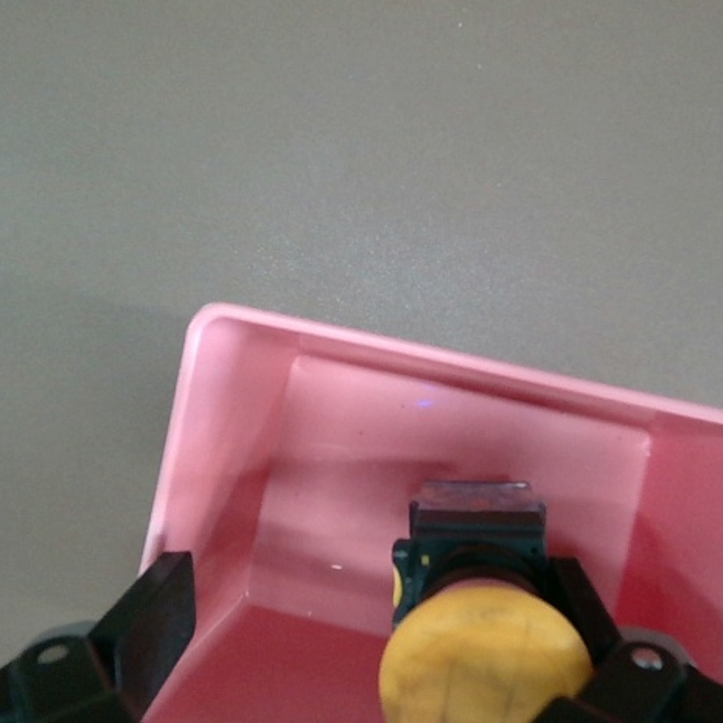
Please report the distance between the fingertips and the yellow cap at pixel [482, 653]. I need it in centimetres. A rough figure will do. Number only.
6
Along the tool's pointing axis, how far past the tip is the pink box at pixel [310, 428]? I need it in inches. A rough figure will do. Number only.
2
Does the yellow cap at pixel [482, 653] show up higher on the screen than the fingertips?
no
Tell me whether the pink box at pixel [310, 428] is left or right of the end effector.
left
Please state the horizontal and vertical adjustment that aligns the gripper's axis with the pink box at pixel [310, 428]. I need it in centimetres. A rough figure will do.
3 left and 3 up
